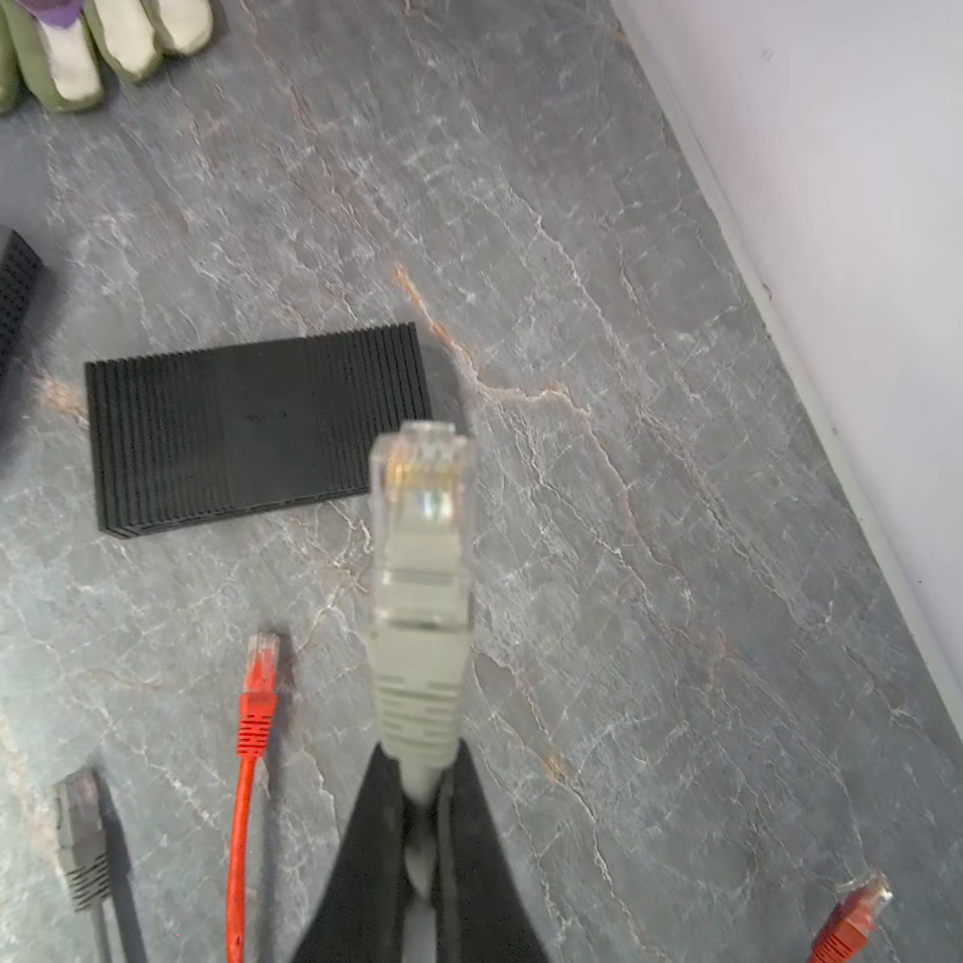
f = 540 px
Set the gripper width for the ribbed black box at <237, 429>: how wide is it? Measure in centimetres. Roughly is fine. 7 cm
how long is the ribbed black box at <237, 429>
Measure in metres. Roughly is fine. 0.14 m
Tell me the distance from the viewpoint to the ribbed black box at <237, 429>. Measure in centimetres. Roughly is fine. 23 cm
